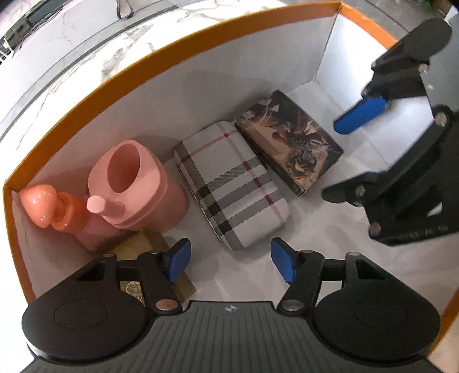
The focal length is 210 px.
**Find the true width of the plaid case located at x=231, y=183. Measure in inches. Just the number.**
2.3

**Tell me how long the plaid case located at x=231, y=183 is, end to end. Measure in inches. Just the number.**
3.9

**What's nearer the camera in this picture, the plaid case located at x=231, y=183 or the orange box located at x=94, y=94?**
orange box

